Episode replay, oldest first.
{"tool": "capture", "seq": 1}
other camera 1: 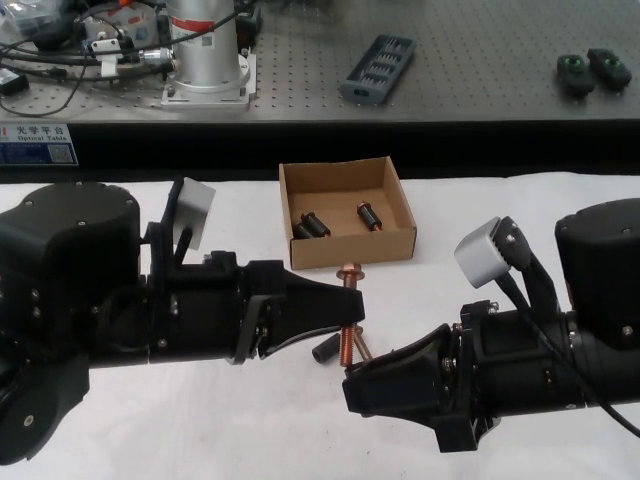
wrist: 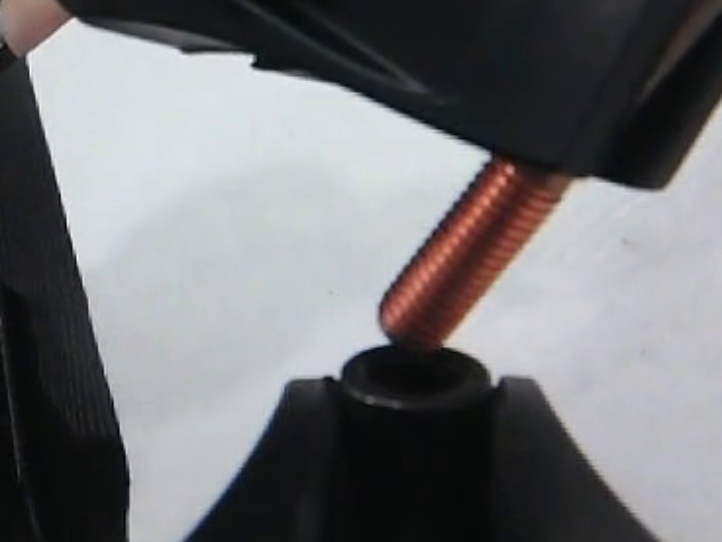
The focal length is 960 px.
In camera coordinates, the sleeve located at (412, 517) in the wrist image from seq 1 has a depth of 10.6 cm.
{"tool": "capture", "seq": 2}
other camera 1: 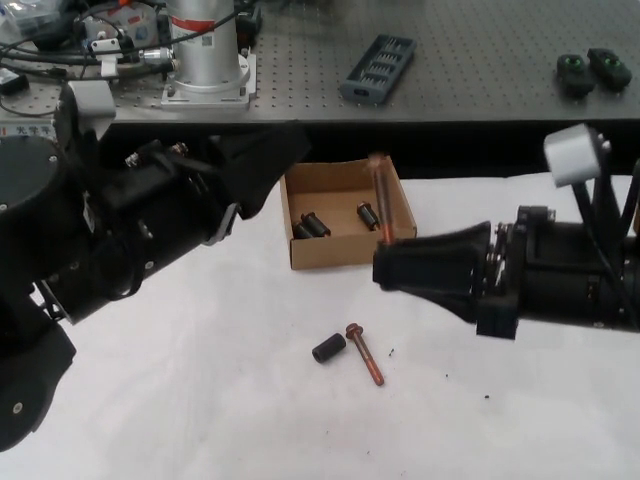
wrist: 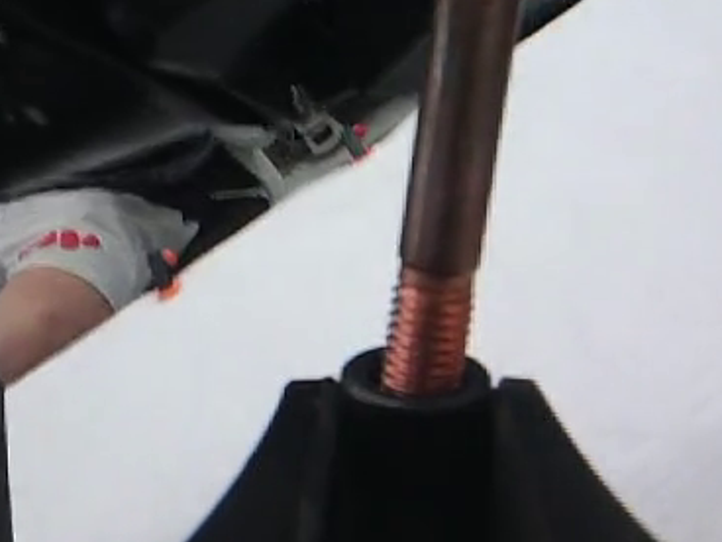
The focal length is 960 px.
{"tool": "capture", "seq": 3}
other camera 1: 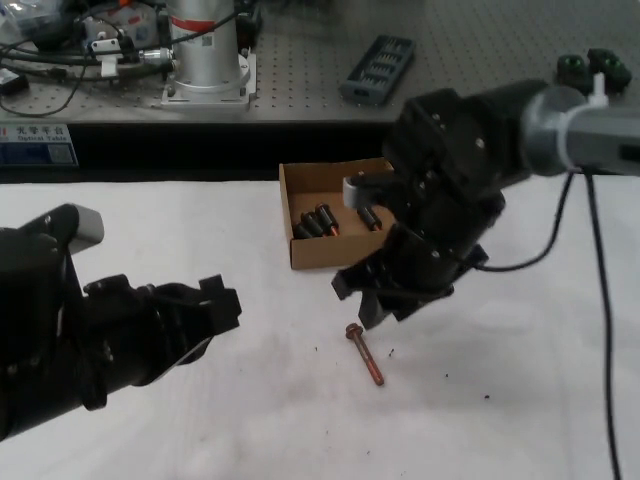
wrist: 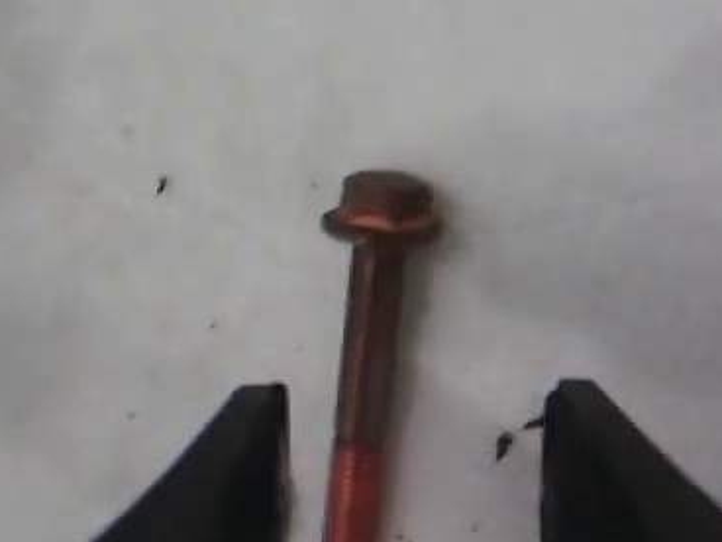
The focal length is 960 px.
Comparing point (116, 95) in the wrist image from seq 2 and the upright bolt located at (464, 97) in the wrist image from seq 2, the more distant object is point (116, 95) in the wrist image from seq 2.
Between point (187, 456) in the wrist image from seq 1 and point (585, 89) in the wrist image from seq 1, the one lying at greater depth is point (187, 456) in the wrist image from seq 1.
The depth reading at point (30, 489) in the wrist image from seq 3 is 20.0 cm.
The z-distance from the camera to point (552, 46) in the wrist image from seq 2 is 73.4 cm.
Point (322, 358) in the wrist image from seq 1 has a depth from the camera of 36.9 cm.
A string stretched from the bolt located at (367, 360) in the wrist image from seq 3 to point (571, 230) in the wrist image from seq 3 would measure 4.0 cm.
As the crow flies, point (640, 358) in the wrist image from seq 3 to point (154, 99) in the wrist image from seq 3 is 9.6 cm.
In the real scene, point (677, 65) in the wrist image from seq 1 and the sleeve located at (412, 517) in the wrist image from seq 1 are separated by 5.5 cm, point to point.
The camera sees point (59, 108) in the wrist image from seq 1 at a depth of 58.3 cm.
